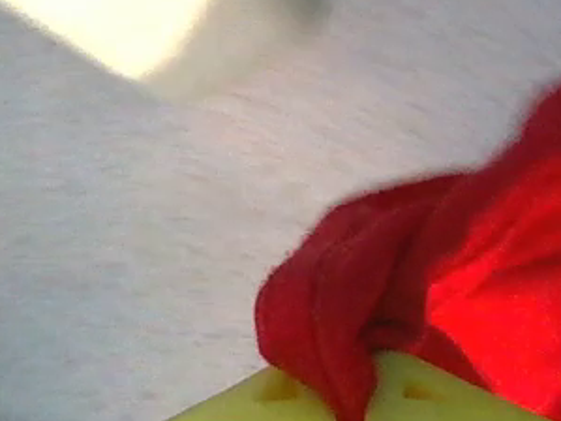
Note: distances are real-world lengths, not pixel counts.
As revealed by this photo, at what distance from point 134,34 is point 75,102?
0.134 m

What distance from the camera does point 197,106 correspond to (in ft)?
1.465

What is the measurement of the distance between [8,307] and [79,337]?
0.062 metres

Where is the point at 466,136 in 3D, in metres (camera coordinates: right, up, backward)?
(0.093, 0.037, -0.360)

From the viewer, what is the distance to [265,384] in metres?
0.084

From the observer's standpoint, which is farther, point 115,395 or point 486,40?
point 115,395

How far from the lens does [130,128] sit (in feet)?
1.531

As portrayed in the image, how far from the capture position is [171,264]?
0.421 metres

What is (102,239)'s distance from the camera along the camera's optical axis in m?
0.450

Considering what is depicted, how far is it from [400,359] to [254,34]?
12.96 inches

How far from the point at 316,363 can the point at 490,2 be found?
33.3 cm

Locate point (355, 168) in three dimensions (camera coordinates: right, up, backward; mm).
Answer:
(40, 22, -384)

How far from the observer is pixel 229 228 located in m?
0.410

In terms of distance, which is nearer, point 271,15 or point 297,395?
point 297,395

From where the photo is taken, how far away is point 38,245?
47.2cm

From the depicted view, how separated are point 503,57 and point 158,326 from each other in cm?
23.2

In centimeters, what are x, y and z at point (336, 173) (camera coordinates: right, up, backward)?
(3.0, 2.0, -38.8)

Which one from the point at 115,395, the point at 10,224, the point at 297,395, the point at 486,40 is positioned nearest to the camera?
the point at 297,395

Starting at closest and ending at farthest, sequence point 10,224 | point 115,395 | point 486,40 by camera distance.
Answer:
point 486,40 → point 115,395 → point 10,224

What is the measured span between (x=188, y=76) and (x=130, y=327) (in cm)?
14.3

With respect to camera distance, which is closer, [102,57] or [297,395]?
[297,395]

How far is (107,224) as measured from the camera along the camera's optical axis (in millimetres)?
450

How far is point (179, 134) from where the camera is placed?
1.464 feet
